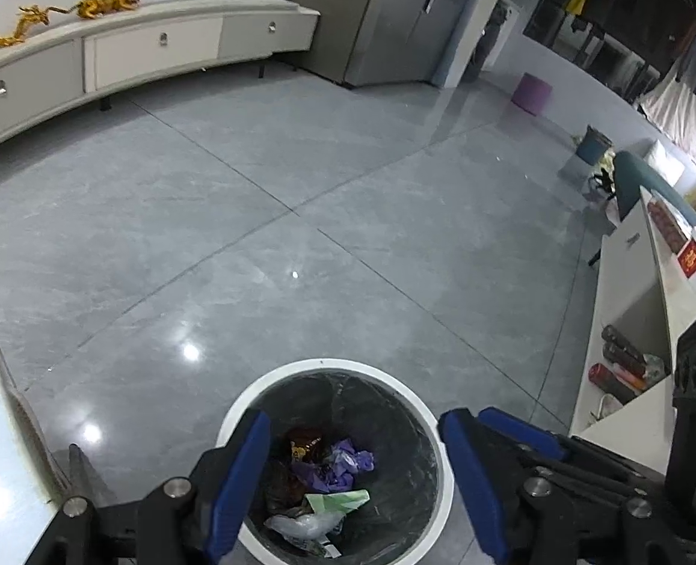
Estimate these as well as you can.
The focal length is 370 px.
Measured in 3D, the distance from the spot at pixel <544, 168> to the spot at pixel <301, 205> is 1645 mm.
The range from the camera to the spot at pixel <257, 342> is 684 mm.
In this photo, of the spot at pixel <544, 168> and the spot at pixel <301, 205>, the more distant one is the spot at pixel <544, 168>.
In camera coordinates, the spot at pixel <454, 119> has a depth of 1912 mm.
Of the spot at pixel <601, 299> and the spot at pixel <549, 34>, the more remote from the camera is the spot at pixel <549, 34>.
The depth of the spot at pixel <86, 371> is 542 mm.
